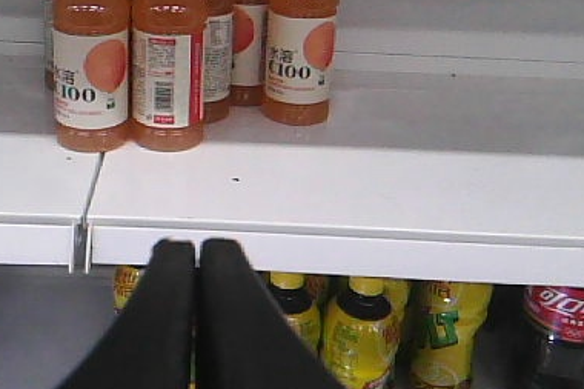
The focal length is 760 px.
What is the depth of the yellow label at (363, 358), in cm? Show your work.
Real size ≈ 6.1 cm
Opposite edges: (324, 349), (392, 366)
Apparent size = sqrt((392 - 324)^2 + (366 - 349)^2) = 70 px
Distance = focal length * real size / apparent size = 760 * 6.1 / 70 = 66.2 cm
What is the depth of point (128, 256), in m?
0.552
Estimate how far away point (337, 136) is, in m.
0.697
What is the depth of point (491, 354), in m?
0.856
